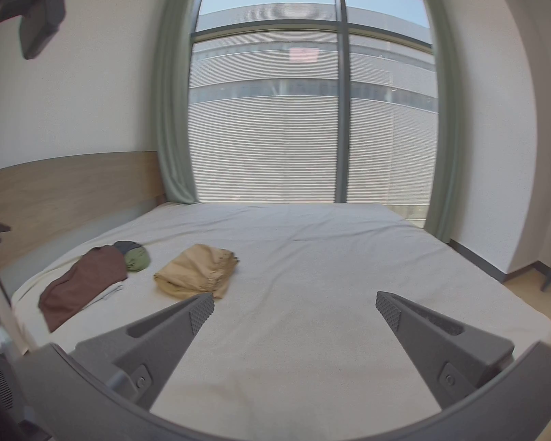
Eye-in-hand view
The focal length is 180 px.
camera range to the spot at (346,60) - 102 cm.
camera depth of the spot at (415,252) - 62 cm.
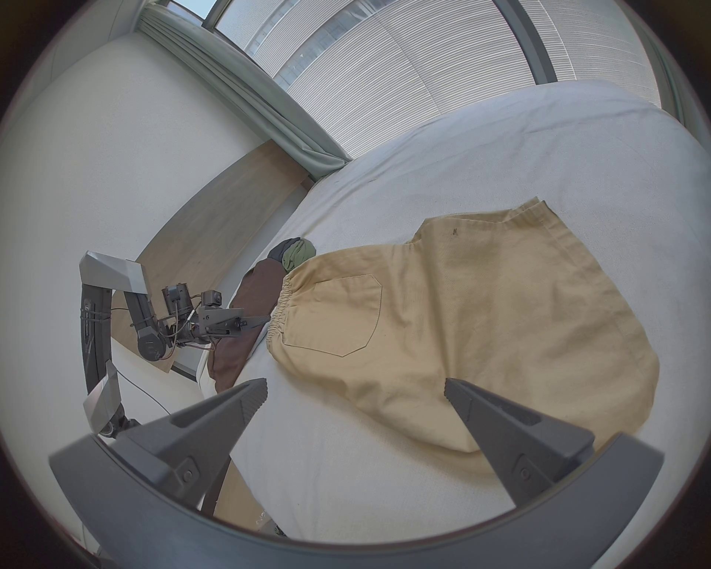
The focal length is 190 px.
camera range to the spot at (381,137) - 102 cm.
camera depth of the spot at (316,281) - 33 cm.
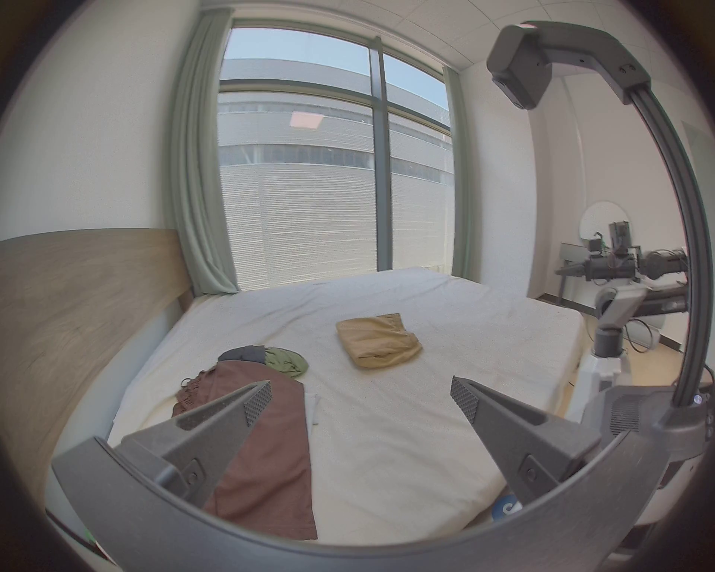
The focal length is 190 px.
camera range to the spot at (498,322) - 72 cm.
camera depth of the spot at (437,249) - 206 cm.
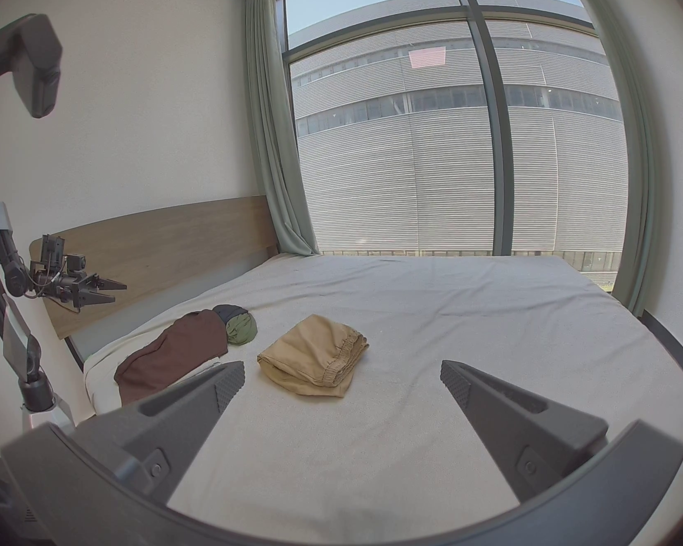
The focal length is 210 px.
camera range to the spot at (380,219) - 142 cm.
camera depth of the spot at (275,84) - 114 cm.
